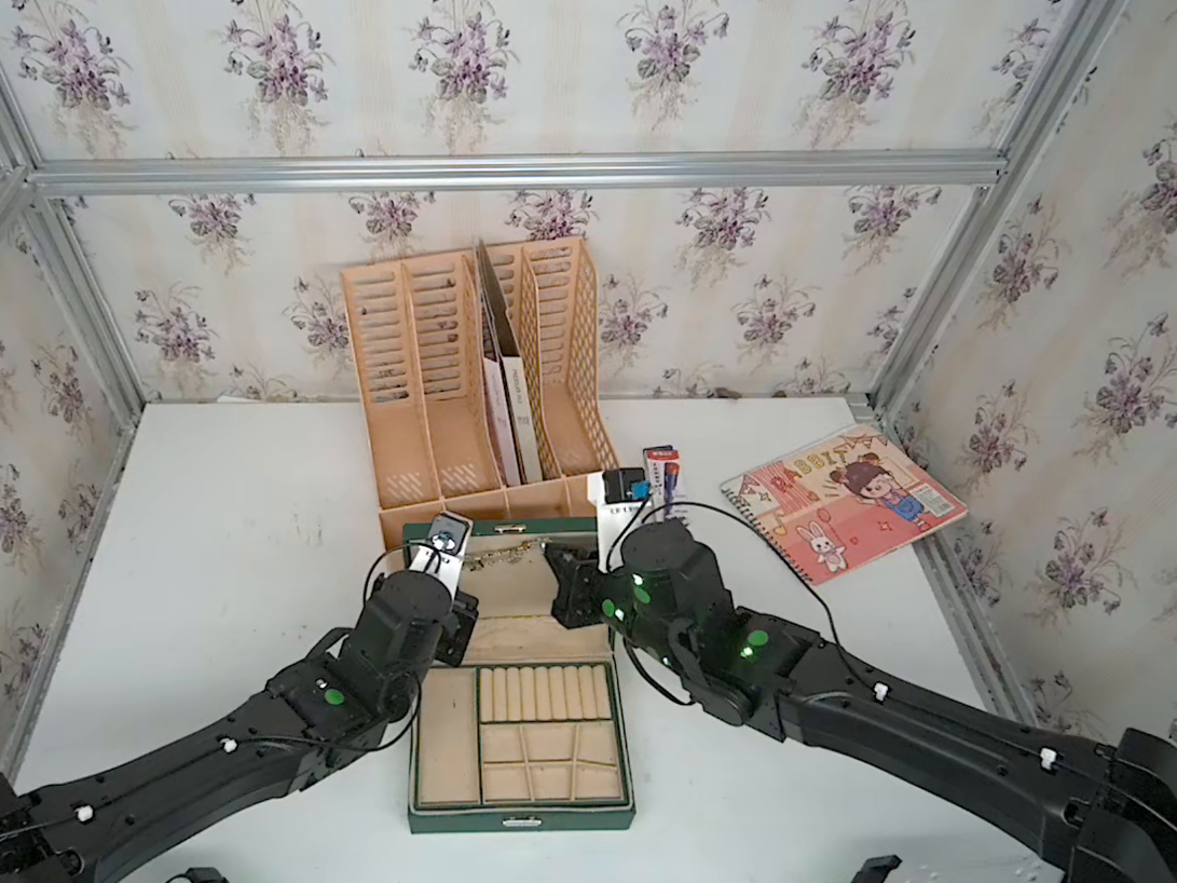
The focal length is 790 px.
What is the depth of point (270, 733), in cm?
55.0
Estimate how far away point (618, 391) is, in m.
1.259
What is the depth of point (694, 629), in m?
0.595
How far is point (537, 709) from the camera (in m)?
0.860
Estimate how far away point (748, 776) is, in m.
0.860
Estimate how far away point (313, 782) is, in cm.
58.6
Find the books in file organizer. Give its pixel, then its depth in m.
(512, 376), 0.868 m
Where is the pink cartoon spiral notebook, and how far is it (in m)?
(840, 505), 1.103 m
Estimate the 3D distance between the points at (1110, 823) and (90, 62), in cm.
111.0
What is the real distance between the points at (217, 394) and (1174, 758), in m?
1.175
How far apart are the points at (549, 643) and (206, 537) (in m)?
0.491
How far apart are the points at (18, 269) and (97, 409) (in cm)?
24.5
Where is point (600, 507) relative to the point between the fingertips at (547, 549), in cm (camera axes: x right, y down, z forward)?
4.0, -4.6, -9.0
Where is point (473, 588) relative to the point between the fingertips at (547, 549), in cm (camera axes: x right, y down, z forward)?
-7.6, 5.0, 7.3
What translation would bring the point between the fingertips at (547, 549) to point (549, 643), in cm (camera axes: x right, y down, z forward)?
1.2, 11.9, 11.3
